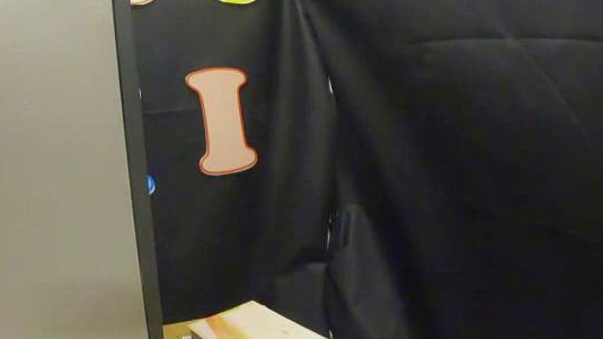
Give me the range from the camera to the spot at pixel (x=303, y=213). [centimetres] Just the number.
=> 95.7
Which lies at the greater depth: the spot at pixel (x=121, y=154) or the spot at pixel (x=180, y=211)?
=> spot at pixel (x=180, y=211)
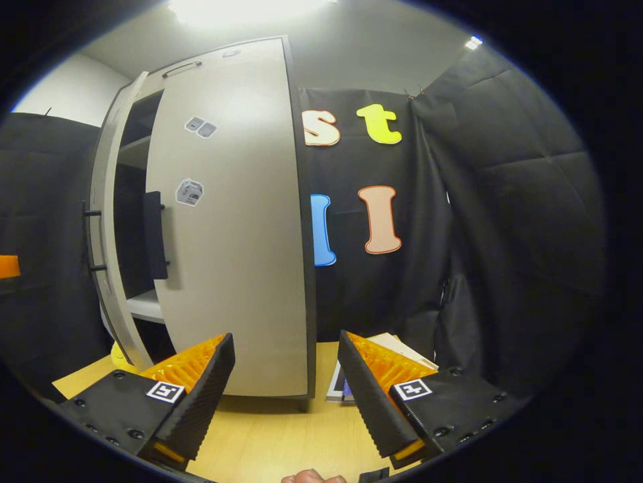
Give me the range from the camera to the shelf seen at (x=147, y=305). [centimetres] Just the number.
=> 35.8
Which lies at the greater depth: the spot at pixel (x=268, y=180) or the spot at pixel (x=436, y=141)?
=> spot at pixel (x=436, y=141)
